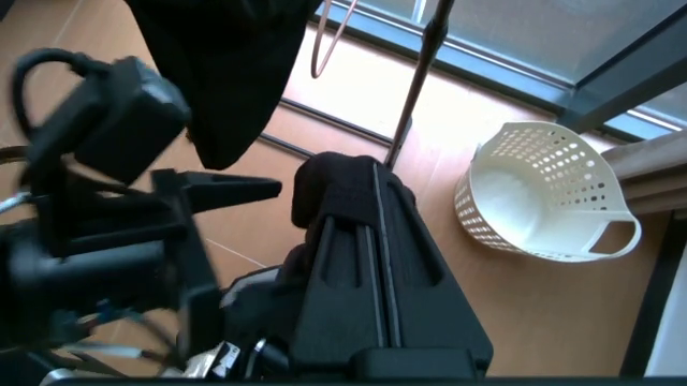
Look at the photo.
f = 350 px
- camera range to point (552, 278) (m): 1.22
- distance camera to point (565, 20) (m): 1.01
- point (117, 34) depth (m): 1.48
